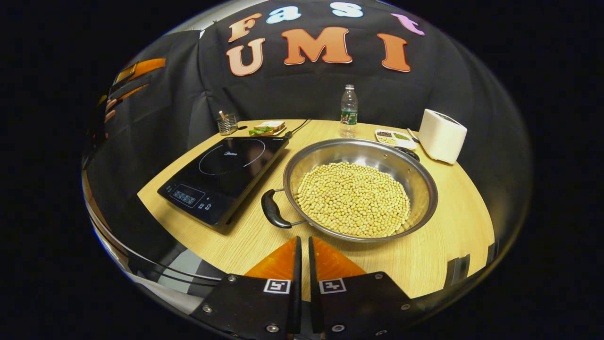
1. camera to the spot at (221,187) longer than camera to the spot at (251,193)?
Nope.
2. Which one is deeper in the image, the spot at (407,262) or the pot at (359,189)? Use a full sentence.
Comparing the spot at (407,262) and the pot at (359,189), the more distant object is the pot at (359,189).
3. Judge whether the cooktop at (226,174) lies more than 710 mm away from the camera.
Nope.
4. What's the depth of the spot at (248,93) in this frame, in mm? Use a full sentence.
From where the picture was taken, the spot at (248,93) is about 763 mm away.
5. which is deeper the spot at (229,262) or the spot at (280,282)
Use a full sentence.
Between the spot at (229,262) and the spot at (280,282), the more distant from the lens is the spot at (229,262).
6. I want to know how far the spot at (246,186) is from the camera. Answer in mm. Use a full sentence.
The estimated depth of the spot at (246,186) from the camera is 269 mm.
